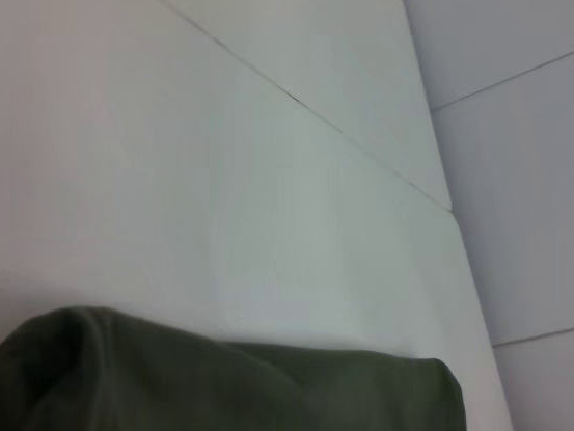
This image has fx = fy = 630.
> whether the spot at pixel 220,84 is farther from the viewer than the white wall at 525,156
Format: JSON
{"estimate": false}
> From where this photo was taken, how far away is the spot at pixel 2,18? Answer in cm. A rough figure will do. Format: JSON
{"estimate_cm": 30}
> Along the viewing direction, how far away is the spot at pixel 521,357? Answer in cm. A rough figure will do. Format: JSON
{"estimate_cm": 89}
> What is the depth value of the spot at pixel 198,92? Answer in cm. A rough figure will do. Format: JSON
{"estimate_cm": 44}
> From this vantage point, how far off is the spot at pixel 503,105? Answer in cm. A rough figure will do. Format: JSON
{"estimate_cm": 98}
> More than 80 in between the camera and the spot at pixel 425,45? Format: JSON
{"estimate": false}
